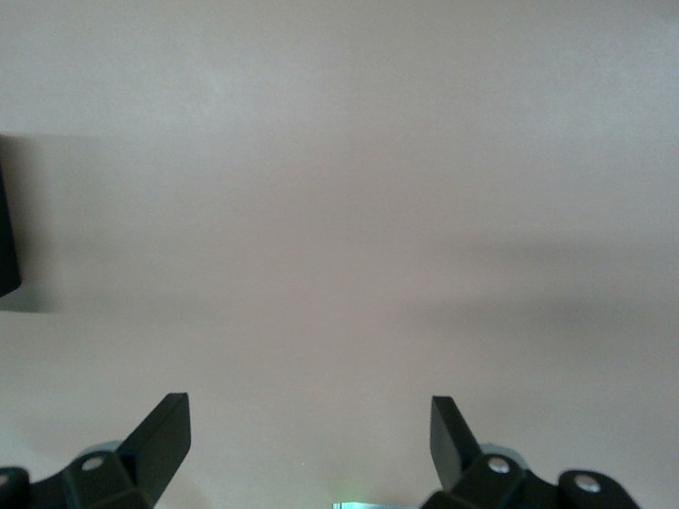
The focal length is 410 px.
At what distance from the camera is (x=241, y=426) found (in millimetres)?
629

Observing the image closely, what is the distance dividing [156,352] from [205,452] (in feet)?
0.596

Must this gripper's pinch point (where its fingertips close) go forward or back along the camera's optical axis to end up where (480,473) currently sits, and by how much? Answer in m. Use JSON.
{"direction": "back", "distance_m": 0.062}

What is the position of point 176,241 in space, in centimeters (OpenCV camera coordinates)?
(-22.8, -2.1, 56.3)

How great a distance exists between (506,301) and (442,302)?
0.084 meters

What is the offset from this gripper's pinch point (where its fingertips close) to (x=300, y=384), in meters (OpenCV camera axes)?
(-0.050, 0.129, 0.438)

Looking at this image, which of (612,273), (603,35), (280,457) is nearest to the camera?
(603,35)

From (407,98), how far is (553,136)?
0.593 ft

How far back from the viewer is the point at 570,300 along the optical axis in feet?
1.763

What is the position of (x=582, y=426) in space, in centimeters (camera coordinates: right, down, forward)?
(34.3, 24.4, 58.0)

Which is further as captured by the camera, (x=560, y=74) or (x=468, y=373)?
(x=468, y=373)

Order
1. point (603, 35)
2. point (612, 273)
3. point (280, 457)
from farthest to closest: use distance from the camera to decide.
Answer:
point (280, 457), point (612, 273), point (603, 35)

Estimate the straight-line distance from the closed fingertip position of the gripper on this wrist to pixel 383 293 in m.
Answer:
0.399

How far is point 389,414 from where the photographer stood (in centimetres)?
60.1

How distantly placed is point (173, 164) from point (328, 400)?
0.395m

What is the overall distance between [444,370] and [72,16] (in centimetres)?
66.5

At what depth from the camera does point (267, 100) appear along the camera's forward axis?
0.508 meters

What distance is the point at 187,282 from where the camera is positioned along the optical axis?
0.577 meters

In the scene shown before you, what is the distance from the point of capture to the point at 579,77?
47.2 cm

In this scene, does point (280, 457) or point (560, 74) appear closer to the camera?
point (560, 74)

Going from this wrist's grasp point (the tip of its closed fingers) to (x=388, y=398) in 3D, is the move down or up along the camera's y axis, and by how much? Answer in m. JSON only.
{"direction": "down", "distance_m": 0.147}

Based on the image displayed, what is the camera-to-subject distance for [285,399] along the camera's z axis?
61.0 centimetres

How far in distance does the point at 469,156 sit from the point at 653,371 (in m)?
0.388

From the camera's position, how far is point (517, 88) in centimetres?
48.1

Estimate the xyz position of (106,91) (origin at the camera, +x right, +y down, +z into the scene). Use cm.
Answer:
(-30.2, -21.1, 52.2)

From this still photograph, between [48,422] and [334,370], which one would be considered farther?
[48,422]

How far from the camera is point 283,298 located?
57.1 centimetres
